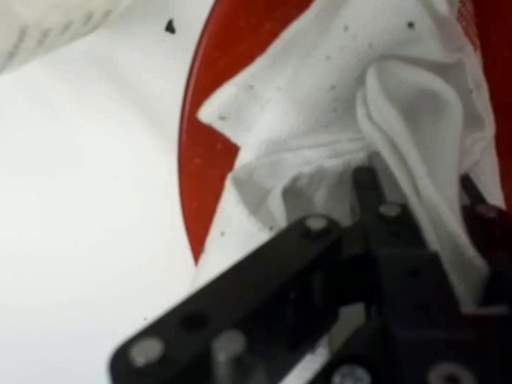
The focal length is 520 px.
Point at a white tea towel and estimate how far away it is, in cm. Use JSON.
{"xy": [364, 85], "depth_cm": 14.5}
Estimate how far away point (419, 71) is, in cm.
13.9
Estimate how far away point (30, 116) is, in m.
0.214
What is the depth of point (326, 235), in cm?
11.6
